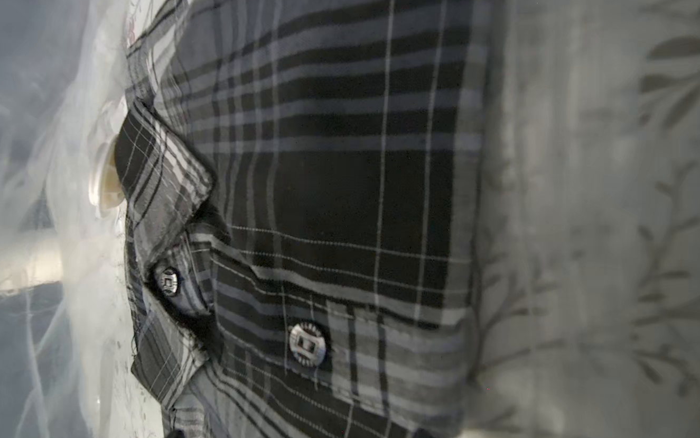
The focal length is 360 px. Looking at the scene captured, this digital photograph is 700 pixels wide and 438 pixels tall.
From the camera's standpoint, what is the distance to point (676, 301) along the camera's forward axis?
73mm

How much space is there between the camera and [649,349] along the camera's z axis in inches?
2.97

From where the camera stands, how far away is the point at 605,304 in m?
0.08

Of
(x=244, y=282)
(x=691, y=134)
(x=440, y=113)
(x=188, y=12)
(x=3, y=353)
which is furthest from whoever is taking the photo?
(x=3, y=353)

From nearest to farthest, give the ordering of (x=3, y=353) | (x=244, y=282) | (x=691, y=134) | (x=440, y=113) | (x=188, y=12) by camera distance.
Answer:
(x=691, y=134) < (x=440, y=113) < (x=244, y=282) < (x=188, y=12) < (x=3, y=353)

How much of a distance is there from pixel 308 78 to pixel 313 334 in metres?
0.08

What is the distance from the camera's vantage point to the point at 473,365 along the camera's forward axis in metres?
0.10

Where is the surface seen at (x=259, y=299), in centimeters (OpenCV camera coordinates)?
(-3.5, 2.9, 13.0)

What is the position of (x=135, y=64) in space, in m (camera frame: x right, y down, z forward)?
(-0.126, -0.083, 0.200)

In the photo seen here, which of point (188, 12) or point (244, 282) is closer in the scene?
point (244, 282)

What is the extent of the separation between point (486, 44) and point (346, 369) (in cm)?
9.0

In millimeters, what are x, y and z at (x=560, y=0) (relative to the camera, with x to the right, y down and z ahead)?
(42, -41, 82)

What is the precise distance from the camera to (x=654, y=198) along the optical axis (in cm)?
7.4

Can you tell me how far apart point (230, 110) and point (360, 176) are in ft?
0.22

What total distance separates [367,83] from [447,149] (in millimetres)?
27

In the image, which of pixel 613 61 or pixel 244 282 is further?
pixel 244 282

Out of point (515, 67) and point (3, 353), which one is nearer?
point (515, 67)

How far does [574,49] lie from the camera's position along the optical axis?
3.19 inches

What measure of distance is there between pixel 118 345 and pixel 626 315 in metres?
0.40

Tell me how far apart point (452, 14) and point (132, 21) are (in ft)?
0.76

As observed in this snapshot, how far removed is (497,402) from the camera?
9.4 centimetres

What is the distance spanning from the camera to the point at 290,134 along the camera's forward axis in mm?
114

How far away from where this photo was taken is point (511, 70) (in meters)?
0.09
